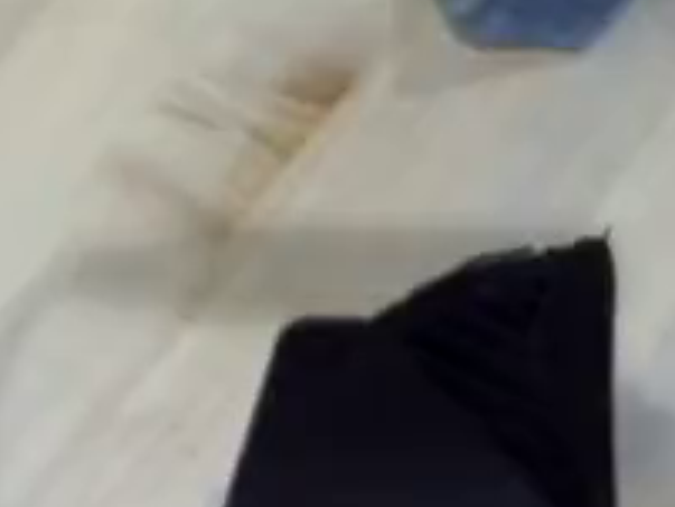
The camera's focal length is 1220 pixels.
1. What is the depth value of the surface at (431, 324)?
~16.3 centimeters
2. What's the z-distance of the surface at (297, 246) from the camera?
~41.8 centimeters
3. Estimate the camera's range to the surface at (287, 270).
~41.8 centimeters
4. If you measured straight from the surface at (327, 82) to the surface at (559, 48) with a ruler, what would you get?
~7.9 centimeters
5. How far away does the surface at (361, 186) sit from the point where this was shot?
~41.9 centimeters
6. Any idea how far the surface at (361, 186) is from the surface at (297, 246)?
~2.9 centimeters
7. Based on this photo, what's the distance between the surface at (431, 324) and the surface at (525, 52)?
~27.4 centimeters
8. In this picture, how far from the camera is the surface at (559, 48)?
~40.8 centimeters
